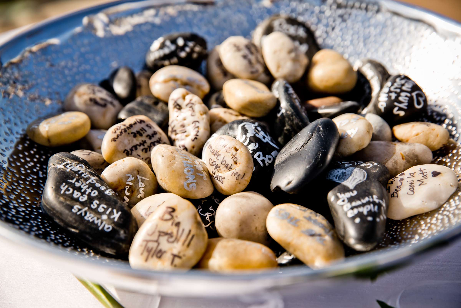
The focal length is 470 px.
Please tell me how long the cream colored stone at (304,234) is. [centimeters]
Approx. 4.3 centimeters
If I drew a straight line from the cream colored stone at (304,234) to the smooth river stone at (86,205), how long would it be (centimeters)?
Approx. 11.4 centimeters
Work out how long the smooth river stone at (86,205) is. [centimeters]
Approx. 6.3 centimeters
